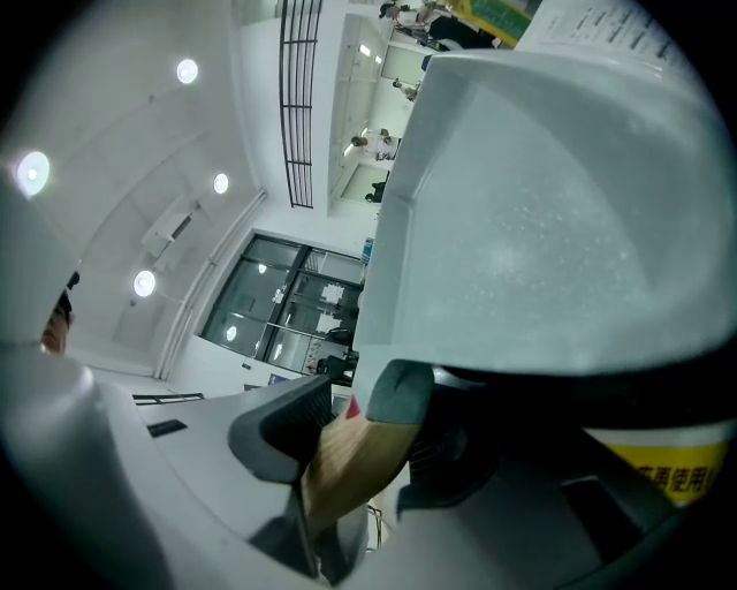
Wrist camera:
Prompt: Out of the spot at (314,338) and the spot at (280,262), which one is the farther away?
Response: Farther: the spot at (280,262)

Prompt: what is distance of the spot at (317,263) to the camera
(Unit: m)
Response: The depth is 4.63 m.

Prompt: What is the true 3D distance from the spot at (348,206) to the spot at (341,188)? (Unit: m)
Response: My estimate is 0.69 m.

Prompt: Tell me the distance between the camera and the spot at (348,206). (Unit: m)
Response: Approximately 5.13 m.

